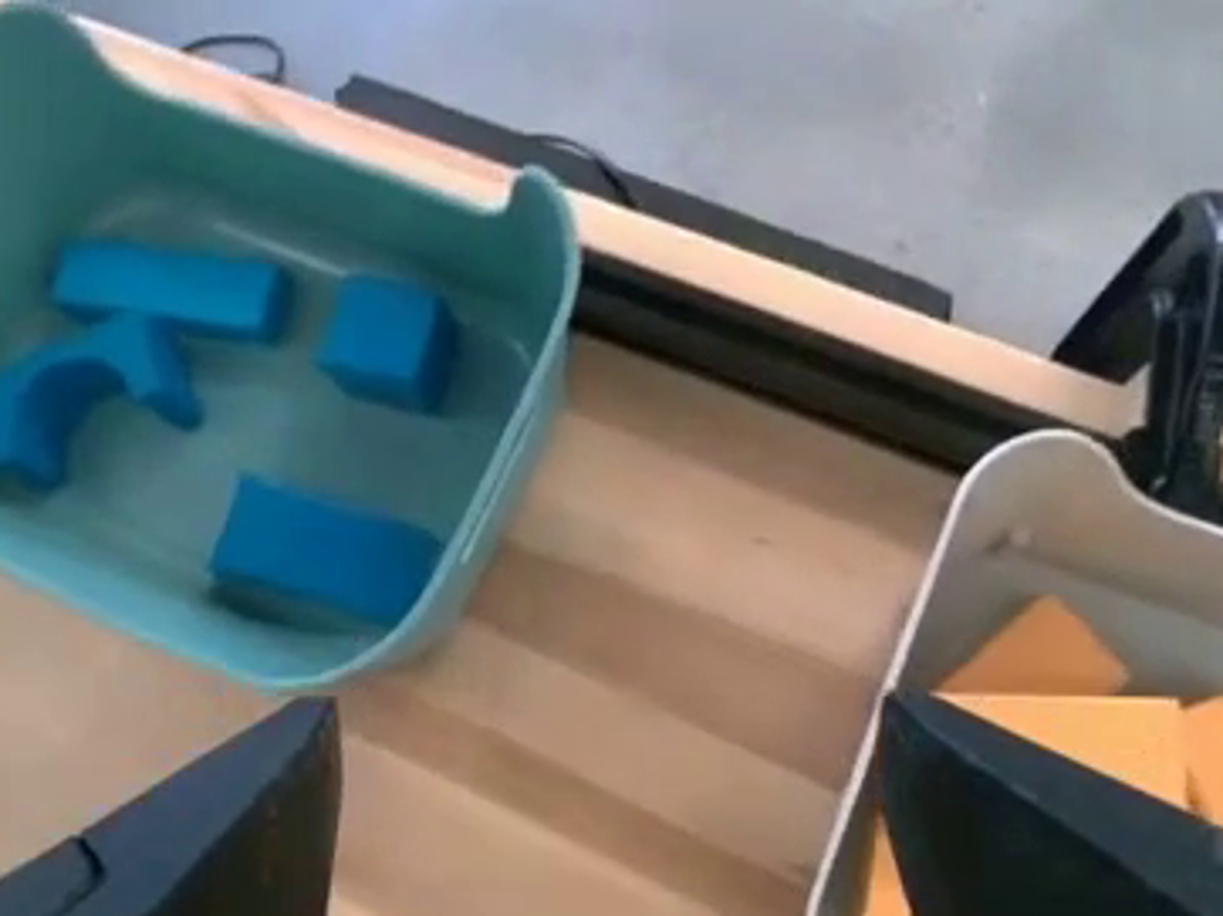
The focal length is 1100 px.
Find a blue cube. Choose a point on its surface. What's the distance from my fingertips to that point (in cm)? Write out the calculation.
Where the fingertips would meet: at (622, 739), depth: about 10.9 cm
Blue cube: at (386, 349), depth: about 32.0 cm
Forward = object depth - fingertip depth = 32.0 - 10.9 = 21.1 cm
Right of the fingertips: about -4.8 cm
Down from the fingertips: about -7.8 cm
Total distance = sqrt(forward^2 + right^2 + down^2) = sqrt(21.1^2 + (-4.8)^2 + (-7.8)^2) = 23.0 cm
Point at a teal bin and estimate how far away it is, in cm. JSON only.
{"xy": [28, 157], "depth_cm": 34.5}
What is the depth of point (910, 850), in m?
0.098
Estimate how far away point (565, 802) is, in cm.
32.1
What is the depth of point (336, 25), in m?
1.447
